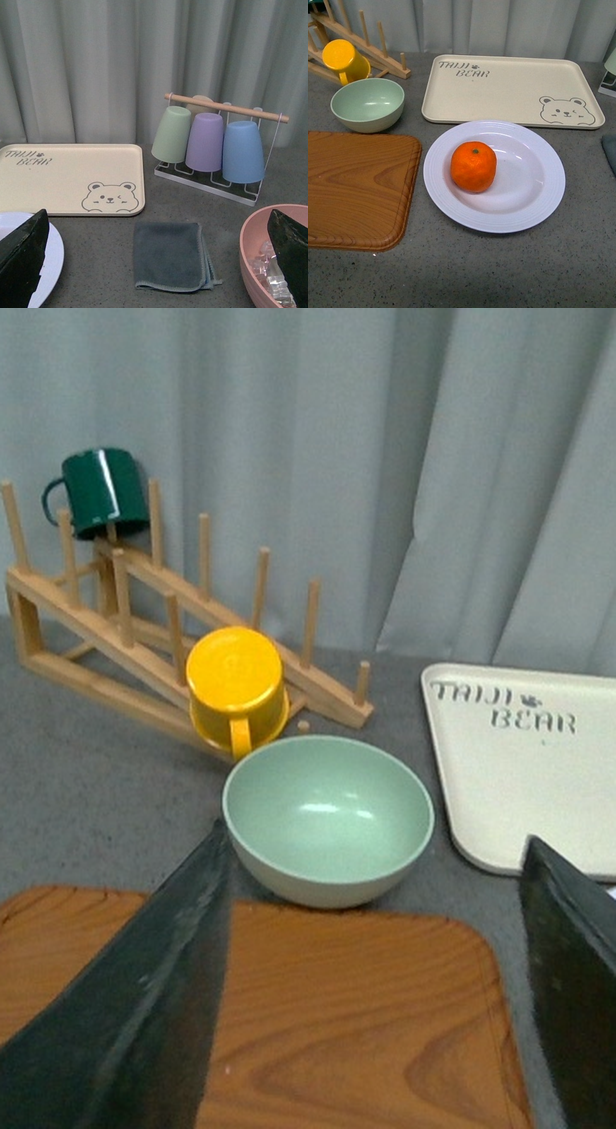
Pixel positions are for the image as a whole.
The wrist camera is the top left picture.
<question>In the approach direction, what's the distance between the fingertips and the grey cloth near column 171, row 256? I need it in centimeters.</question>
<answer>About 21.5 centimeters.</answer>
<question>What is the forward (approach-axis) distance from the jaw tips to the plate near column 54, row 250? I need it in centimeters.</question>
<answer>About 20.7 centimeters.</answer>
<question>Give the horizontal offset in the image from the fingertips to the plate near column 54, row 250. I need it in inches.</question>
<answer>Left by 5.0 inches.</answer>
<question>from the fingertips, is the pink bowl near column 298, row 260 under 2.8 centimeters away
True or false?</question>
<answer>False.</answer>
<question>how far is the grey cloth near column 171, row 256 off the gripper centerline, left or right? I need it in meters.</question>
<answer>Right by 0.056 meters.</answer>
